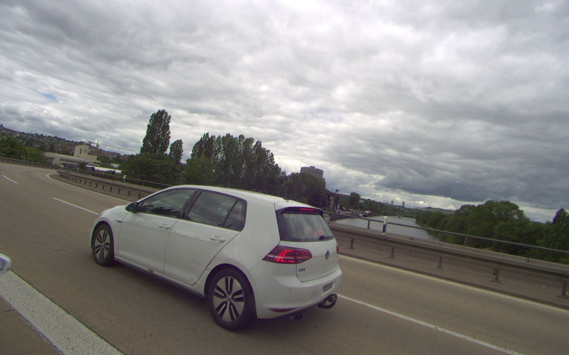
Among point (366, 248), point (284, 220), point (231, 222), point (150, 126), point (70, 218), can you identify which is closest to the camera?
point (284, 220)

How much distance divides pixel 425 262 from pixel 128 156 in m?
60.3

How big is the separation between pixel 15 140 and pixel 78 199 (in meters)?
61.1

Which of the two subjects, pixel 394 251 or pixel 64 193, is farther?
pixel 64 193

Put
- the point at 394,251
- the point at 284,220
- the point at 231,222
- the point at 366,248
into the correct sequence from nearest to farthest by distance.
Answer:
the point at 284,220 → the point at 231,222 → the point at 394,251 → the point at 366,248

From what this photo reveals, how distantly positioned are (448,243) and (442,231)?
377 millimetres

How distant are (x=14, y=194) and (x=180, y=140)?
68.9m

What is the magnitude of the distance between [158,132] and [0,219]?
6288 cm

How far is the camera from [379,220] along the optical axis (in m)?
10.4

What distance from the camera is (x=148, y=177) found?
65245 millimetres

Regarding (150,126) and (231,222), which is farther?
(150,126)

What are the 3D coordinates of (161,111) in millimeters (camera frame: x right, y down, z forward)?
(-27410, -15668, 64311)

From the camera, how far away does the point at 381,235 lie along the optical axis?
9.96 metres

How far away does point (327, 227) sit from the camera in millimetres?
3400

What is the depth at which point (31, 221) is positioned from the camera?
6.70 m

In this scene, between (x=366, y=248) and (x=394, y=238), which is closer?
(x=394, y=238)

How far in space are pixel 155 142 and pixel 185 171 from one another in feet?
47.1

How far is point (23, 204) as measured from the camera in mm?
8877

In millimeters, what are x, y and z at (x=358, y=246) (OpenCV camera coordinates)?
(2639, 2136, 10584)

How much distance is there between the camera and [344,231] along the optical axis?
12.3 feet

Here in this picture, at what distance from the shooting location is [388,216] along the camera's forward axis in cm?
900

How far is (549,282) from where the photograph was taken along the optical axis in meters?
7.90

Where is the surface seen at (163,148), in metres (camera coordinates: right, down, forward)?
(-27.31, -7.82, 65.10)
